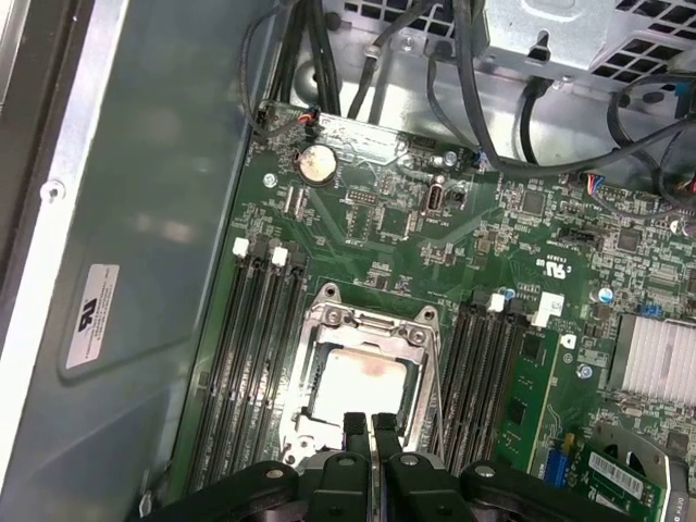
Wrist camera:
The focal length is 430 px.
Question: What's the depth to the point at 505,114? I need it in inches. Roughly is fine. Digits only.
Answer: 10

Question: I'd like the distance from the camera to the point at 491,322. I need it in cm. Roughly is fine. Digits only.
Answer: 23

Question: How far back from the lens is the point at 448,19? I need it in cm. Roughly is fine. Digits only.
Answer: 23

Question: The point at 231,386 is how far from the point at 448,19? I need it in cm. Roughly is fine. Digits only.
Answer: 23

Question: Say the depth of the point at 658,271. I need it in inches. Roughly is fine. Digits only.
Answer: 10

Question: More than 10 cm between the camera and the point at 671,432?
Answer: Yes.

